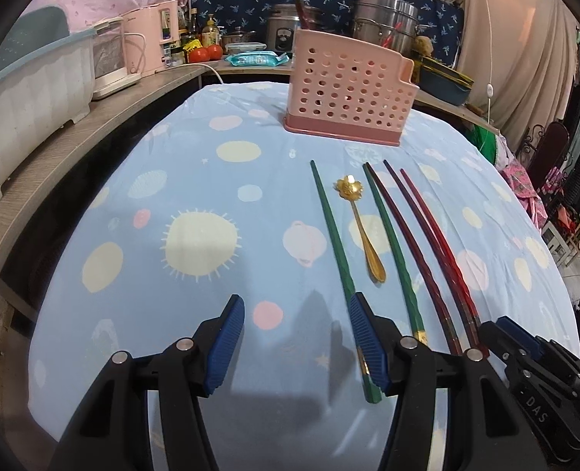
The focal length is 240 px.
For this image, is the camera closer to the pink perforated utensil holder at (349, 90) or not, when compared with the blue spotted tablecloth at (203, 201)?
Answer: Nope
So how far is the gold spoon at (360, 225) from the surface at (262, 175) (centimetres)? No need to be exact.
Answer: 11 cm
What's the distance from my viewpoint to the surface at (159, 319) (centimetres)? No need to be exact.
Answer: 13 cm
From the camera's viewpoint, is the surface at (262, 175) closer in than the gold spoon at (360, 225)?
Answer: Nope
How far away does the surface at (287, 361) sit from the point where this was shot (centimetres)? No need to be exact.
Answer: 13 cm
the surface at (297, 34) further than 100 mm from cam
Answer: Yep
